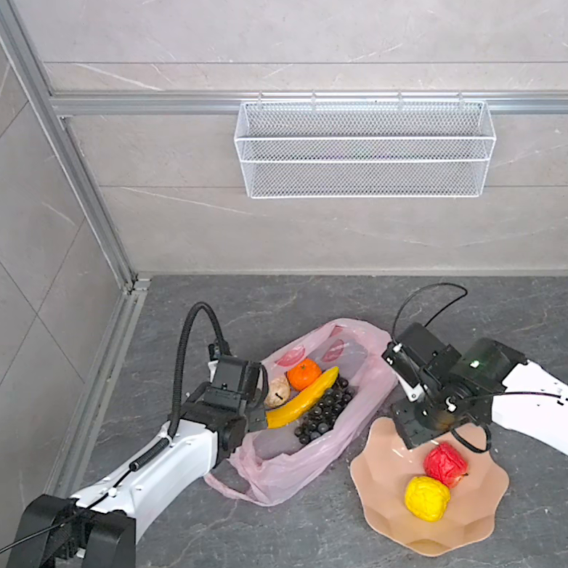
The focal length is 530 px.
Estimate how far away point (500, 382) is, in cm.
54.7
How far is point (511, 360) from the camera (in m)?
0.57
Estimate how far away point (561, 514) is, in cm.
88.7
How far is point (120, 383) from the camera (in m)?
1.05
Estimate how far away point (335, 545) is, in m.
0.85
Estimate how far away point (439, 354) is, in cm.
62.9
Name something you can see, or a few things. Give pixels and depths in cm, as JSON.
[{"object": "yellow fake lemon", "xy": [424, 495], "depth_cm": 83.8}]
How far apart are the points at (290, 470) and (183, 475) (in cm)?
31.8
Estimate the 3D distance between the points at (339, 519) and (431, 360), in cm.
39.6
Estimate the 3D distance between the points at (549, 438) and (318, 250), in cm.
79.8
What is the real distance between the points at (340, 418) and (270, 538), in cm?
22.3
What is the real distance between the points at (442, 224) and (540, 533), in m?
0.65
